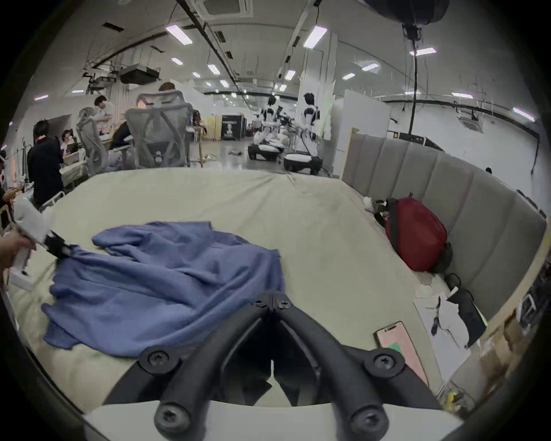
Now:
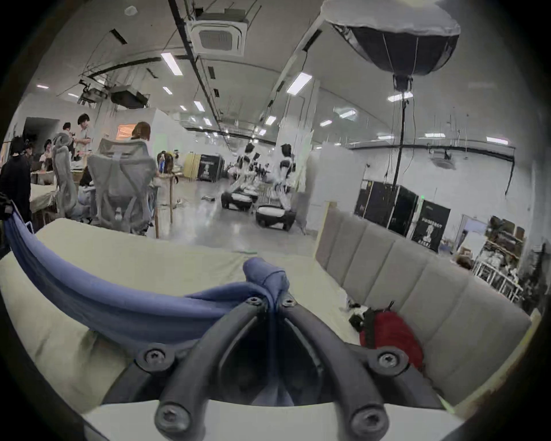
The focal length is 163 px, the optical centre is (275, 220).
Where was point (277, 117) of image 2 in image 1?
[297, 71]
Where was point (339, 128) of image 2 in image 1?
[362, 82]
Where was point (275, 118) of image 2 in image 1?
[294, 72]
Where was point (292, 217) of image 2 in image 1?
[319, 163]
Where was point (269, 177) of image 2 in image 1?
[294, 125]
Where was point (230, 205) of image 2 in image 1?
[257, 156]
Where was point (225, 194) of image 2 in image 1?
[251, 145]
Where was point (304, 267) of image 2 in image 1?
[332, 184]
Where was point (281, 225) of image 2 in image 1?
[309, 170]
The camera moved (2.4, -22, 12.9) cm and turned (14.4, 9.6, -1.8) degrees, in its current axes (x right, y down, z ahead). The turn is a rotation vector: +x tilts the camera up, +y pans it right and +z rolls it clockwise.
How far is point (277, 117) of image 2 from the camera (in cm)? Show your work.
In image 1: (297, 71)
Lens distortion: too large to triangulate
Depth ~ 583.3 cm
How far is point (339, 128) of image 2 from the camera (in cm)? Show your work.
In image 1: (362, 82)
Lens distortion: too large to triangulate
Depth ~ 613.7 cm
